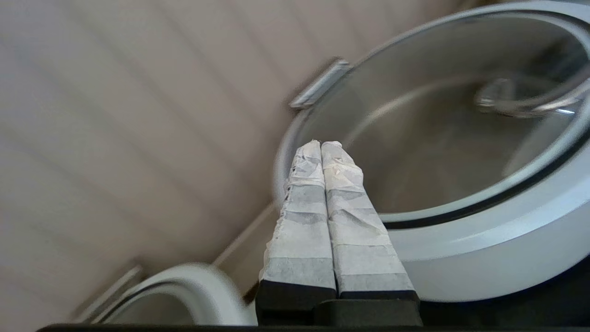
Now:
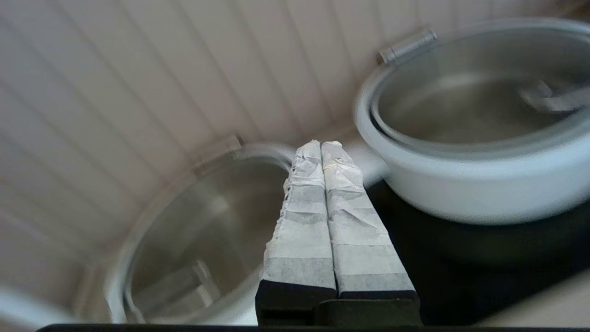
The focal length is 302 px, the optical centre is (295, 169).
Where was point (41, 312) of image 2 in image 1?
out of view
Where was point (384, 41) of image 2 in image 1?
[292, 90]
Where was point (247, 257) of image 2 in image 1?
out of view
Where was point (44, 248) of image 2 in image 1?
out of view
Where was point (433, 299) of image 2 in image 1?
out of view
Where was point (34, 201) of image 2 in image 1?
out of view
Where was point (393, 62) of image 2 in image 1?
[309, 105]
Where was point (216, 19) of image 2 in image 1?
[50, 116]
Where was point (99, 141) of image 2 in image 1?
out of view
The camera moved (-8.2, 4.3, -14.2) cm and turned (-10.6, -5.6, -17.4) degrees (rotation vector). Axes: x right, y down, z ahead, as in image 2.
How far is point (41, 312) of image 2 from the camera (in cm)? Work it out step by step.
Same point in image 1: out of view, so can't triangulate
Depth ~ 44.4 cm
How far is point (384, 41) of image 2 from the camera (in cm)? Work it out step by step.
Same point in image 1: (292, 90)
Lens distortion: small
With the camera's turn undone = (292, 90) rotated by (10.6, 5.6, 17.4) degrees = (357, 34)
Parallax in x = 357 - 384 = -27 px
Pixels from centre = 357 - 295 = 62 px
Depth = (focal length * move right - pixels from centre * move ahead) / parallax = (302 * (-8.2) - 62 * (-14.2)) / (-27) = (-2476.4 - (-880.4)) / (-27) = -1596 / (-27) = 59.1 cm
